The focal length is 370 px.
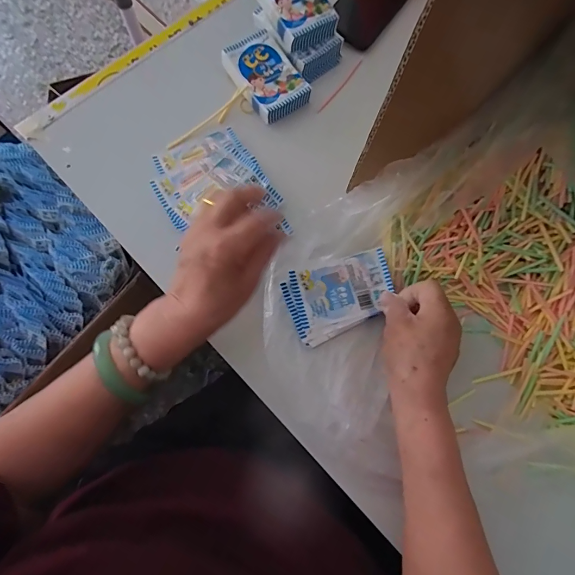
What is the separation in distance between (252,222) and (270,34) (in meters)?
0.315

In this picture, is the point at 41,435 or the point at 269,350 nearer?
the point at 41,435

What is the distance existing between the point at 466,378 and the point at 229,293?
0.274 metres

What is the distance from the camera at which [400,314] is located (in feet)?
1.148

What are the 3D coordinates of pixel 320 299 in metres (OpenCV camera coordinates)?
(0.036, 0.013, 0.393)

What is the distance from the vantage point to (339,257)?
1.322ft

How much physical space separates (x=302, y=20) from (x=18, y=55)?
1.371 meters

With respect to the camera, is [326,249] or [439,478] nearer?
[439,478]

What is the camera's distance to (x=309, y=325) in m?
0.385

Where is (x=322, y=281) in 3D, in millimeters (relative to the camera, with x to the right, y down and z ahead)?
(38, -7, 398)

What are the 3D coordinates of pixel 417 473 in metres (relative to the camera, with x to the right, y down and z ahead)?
(0.106, 0.151, 0.299)

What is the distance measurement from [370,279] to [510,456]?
0.710ft

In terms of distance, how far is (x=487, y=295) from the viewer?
412mm

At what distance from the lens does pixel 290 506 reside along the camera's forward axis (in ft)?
1.206

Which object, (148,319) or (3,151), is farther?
(3,151)

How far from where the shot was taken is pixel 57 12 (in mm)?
1331

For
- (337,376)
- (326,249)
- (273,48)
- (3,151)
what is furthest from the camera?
(3,151)

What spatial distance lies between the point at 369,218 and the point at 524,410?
0.252 meters

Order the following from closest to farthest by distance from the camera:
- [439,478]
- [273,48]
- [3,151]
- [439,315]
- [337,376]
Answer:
[439,478], [439,315], [337,376], [273,48], [3,151]

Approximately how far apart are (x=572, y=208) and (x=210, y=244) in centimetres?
36.9

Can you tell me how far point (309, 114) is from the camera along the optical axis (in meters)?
0.478

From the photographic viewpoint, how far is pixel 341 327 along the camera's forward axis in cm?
39.1

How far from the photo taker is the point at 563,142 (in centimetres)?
35.9
